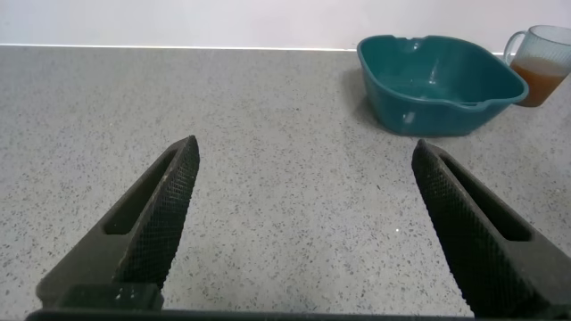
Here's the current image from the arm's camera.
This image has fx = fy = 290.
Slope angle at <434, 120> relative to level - 71°
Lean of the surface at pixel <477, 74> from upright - 16°
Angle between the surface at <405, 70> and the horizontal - 66°
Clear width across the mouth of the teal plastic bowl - 8.4 in
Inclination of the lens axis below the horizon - 45°
